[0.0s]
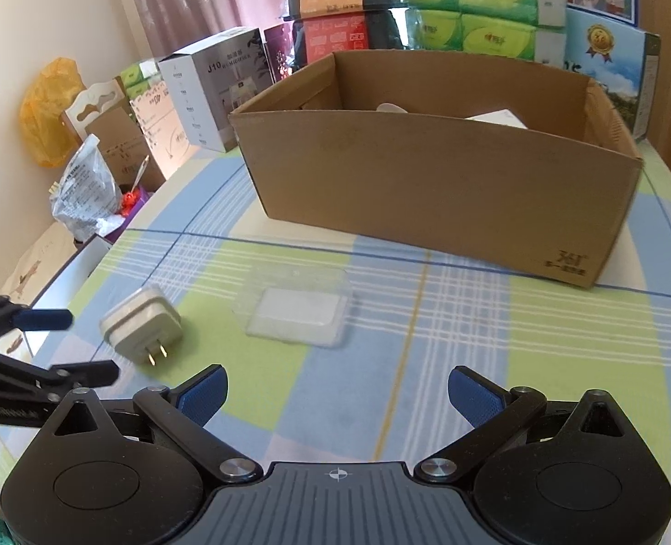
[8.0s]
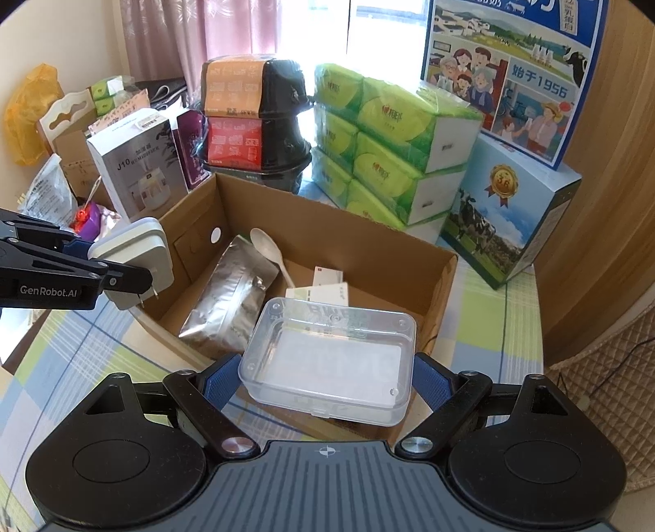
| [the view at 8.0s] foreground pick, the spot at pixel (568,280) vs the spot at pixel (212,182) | spot at pixel (212,182) |
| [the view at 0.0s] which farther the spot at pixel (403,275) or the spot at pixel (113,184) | spot at pixel (113,184) |
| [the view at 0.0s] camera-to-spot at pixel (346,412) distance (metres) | 0.211 |
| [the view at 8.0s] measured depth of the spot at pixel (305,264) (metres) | 0.441 |
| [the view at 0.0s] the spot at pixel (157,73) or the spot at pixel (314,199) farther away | spot at pixel (157,73) |
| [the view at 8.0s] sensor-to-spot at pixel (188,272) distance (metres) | 0.403 |
